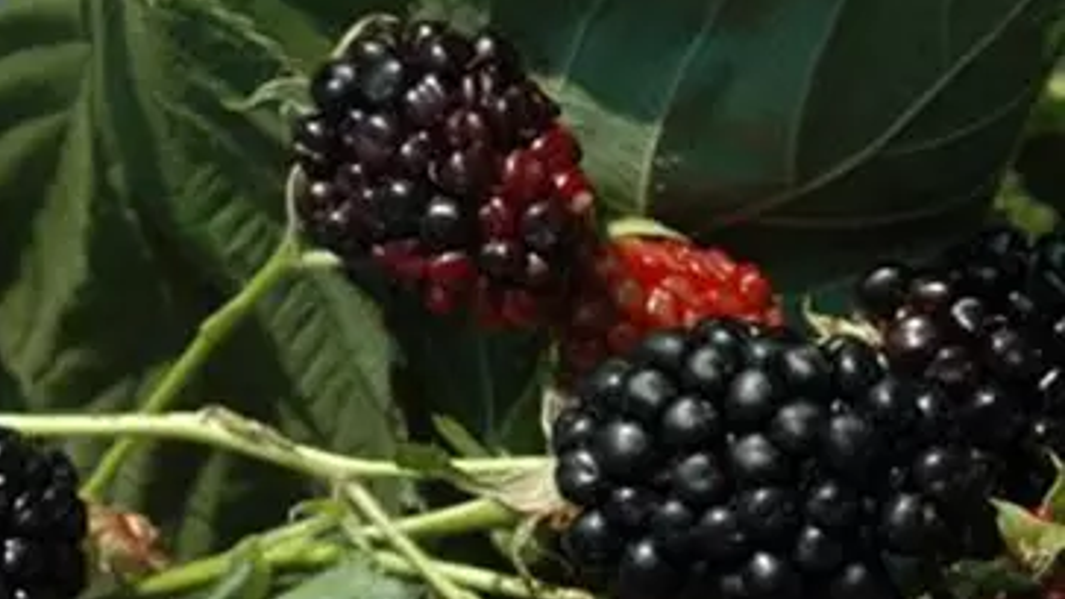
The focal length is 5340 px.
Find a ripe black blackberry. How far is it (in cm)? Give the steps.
Pixel: (764, 477)
Edges: (558, 459), (981, 494)
Apparent size = sqrt((981 - 558)**2 + (494 - 459)**2) = 424 px
Real size ~ 3.0 cm
Distance = focal length * real size / apparent size = 5340 * 3.0 / 424 = 37.8 cm
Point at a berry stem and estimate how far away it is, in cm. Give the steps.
Pixel: (321, 550)
Edges: (133, 588), (506, 509)
Apparent size = sqrt((506 - 133)**2 + (588 - 509)**2) = 381 px
Real size ~ 2.9 cm
Distance = focal length * real size / apparent size = 5340 * 2.9 / 381 = 40.6 cm
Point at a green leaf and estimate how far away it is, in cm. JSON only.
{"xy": [110, 195], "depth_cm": 43.1}
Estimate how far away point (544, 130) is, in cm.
38.9
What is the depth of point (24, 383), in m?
0.436
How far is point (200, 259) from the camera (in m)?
0.427
